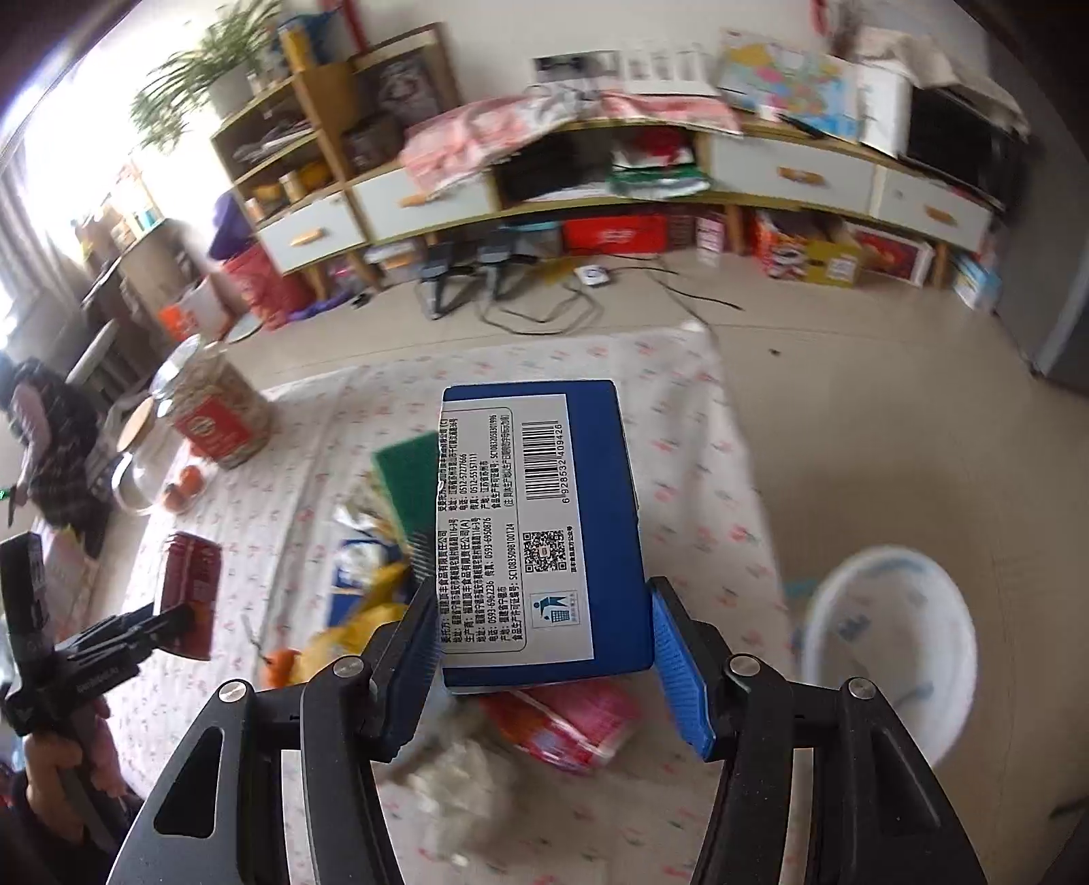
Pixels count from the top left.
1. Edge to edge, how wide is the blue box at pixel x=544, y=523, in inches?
2.2
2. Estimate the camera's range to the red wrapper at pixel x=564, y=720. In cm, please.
19.7
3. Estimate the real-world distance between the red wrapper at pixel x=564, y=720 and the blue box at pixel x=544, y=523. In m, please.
0.145
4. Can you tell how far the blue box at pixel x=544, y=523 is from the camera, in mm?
112
